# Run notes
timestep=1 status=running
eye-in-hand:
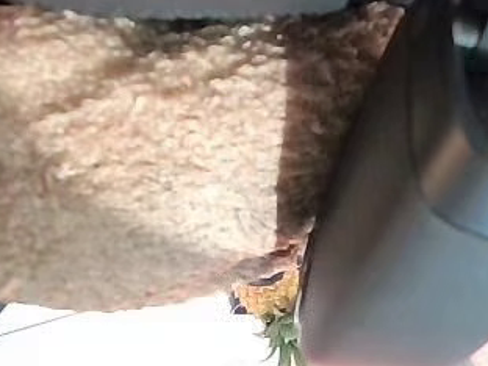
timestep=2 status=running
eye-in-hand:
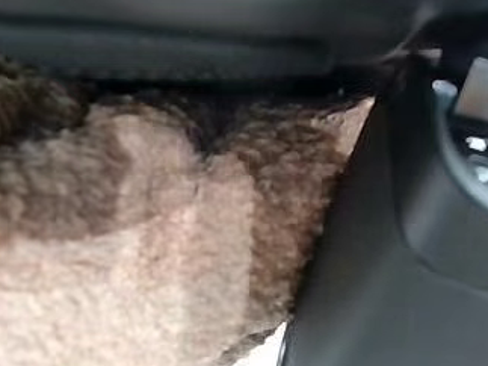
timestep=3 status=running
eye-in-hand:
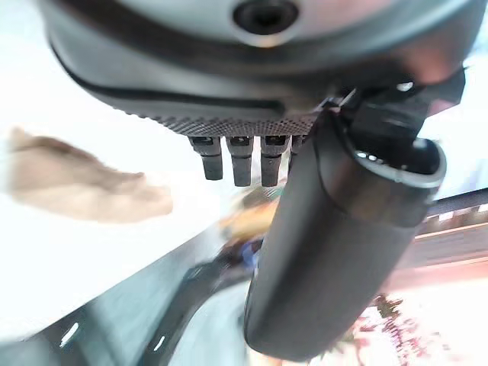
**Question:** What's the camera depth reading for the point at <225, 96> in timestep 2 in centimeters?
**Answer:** 8.1 centimeters.

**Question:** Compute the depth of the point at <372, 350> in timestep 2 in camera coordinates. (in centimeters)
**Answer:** 7.5 centimeters.

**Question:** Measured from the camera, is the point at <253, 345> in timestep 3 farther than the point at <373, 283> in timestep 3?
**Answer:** Yes.

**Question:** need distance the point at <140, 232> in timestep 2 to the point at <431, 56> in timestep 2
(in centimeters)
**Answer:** 5.5 centimeters.

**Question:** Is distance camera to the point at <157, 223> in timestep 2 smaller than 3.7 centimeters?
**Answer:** No.

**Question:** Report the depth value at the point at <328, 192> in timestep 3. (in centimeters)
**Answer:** 6.1 centimeters.

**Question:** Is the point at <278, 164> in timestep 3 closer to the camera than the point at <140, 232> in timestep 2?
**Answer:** No.

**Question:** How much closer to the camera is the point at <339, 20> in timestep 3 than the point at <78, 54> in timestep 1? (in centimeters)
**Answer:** 3.2 centimeters.

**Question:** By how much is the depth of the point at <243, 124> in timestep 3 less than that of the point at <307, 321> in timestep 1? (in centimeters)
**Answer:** 2.0 centimeters.

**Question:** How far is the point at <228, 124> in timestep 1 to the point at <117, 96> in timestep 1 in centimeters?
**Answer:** 1.8 centimeters.

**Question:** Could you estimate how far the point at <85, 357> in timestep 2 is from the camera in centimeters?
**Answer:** 8.4 centimeters.

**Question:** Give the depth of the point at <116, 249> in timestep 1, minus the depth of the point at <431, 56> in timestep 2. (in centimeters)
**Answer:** 2.2 centimeters.

